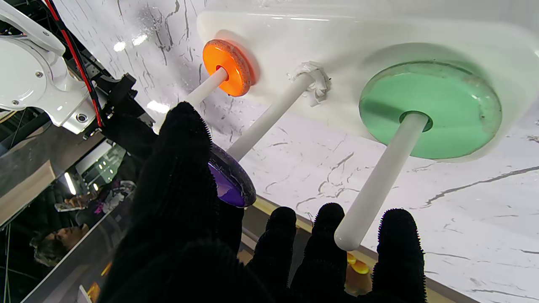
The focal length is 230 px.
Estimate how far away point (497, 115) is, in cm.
9.1
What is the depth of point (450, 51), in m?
0.095
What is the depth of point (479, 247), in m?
0.225
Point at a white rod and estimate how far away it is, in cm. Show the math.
Pixel: (360, 217)
Edges: (370, 174), (391, 186)
Size in the image = sqrt((391 - 370)^2 + (186 - 174)^2) = 24 px
Physical size: about 1.0 cm
Depth = focal length * physical size / size in the image = 230 * 1.0 / 24 = 9.6 cm
